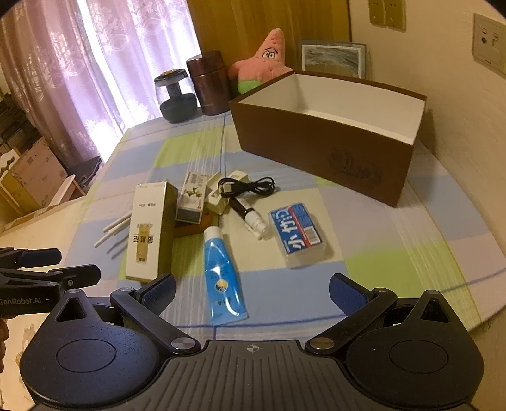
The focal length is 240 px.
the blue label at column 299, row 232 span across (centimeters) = 4.8
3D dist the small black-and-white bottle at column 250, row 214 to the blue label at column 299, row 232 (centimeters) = 8.4
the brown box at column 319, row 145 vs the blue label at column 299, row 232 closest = blue label
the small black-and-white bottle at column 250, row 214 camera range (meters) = 0.348
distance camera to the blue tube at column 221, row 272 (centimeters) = 30.4
